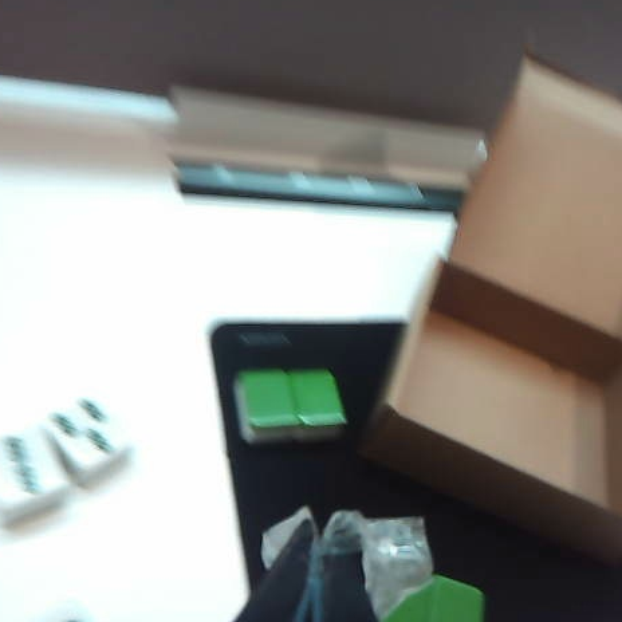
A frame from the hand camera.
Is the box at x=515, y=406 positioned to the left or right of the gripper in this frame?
right
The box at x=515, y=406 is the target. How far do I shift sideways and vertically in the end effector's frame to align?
12.1 centimetres to the right, 24.5 centimetres down
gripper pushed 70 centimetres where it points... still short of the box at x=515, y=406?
no
